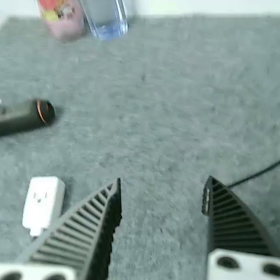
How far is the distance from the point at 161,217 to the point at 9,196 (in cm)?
17.1

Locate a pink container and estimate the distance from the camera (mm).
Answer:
(59, 15), 406 mm

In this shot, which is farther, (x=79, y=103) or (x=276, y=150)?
(x=79, y=103)

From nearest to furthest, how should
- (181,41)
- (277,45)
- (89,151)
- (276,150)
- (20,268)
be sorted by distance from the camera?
(20,268) < (276,150) < (89,151) < (277,45) < (181,41)

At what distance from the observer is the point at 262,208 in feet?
0.773

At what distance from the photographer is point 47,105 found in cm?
33.2

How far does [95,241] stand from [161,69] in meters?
0.317

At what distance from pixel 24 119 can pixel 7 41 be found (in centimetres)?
25.3

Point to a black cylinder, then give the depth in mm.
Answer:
[7, 119], 325 mm

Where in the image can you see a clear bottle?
(105, 15)

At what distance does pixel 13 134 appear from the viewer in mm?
348

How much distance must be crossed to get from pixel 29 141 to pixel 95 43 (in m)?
0.201

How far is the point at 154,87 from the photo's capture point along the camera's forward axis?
35.3cm

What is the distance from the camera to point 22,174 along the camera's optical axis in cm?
30.9

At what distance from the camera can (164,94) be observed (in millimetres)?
341

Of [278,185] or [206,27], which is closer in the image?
[278,185]

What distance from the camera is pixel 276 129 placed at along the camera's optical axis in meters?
0.280

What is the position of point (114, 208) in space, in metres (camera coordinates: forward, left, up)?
(0.111, 0.011, -0.029)

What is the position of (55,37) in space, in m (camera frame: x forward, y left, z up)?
(0.447, 0.141, 0.172)

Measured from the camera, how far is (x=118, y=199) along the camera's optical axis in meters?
0.117
